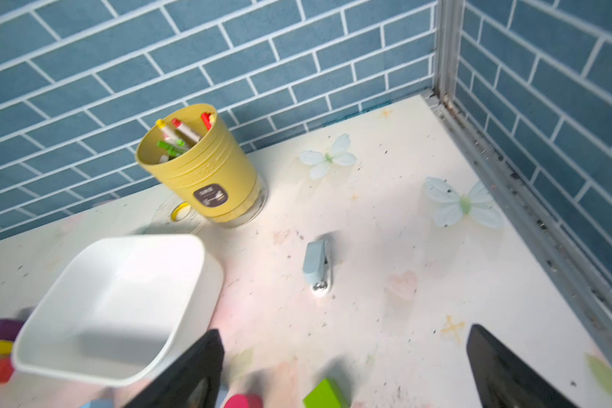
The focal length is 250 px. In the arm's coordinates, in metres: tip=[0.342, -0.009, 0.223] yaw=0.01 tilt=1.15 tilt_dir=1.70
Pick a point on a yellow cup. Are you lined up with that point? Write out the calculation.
Yellow cup: at (213, 176)
Going straight down, the gripper lands at: (395, 382)
Error right in the picture: about -0.209 m
Error up in the picture: about 0.211 m
Picture right, in the arm's axes = (cos(yaw), sin(yaw)) = (cos(0.01), sin(0.01)) = (1.000, 0.010)
Picture up, in the arm's axes = (-sin(yaw), cos(yaw)) = (-0.010, 1.000)
Move = error right * picture right + error up * picture up = -0.209 * (1.000, 0.010) + 0.211 * (-0.010, 1.000) = (-0.211, 0.209) m
Goal = tip + move = (0.342, -0.009) + (-0.211, 0.209) = (0.131, 0.200) m
Distance to move = sqrt((-0.211)^2 + 0.209^2) = 0.297 m
Lined up (within 0.02 m)? 0.297 >= 0.02, so no
